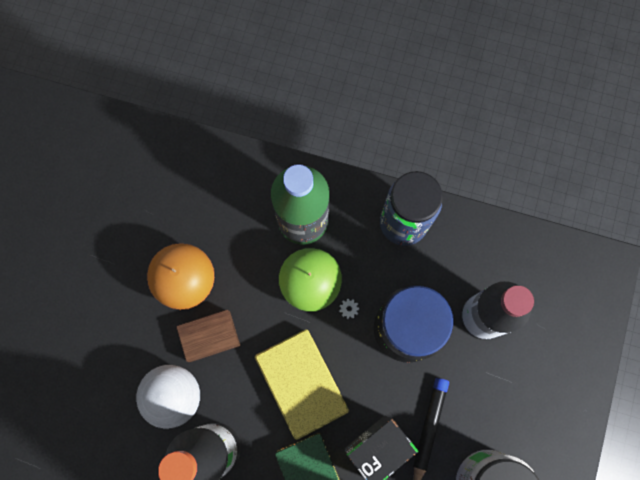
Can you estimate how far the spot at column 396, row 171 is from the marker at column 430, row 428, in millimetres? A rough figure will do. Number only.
841
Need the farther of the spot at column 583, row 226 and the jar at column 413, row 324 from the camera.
spot at column 583, row 226
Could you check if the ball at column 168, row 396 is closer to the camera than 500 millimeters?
no
